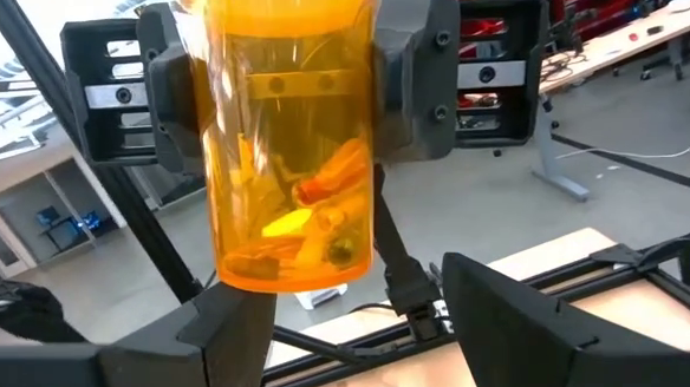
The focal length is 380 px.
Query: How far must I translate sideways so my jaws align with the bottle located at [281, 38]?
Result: 1.8 cm to the left
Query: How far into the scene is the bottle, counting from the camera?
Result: Approx. 7.1 cm
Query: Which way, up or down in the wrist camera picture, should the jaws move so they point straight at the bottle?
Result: Up
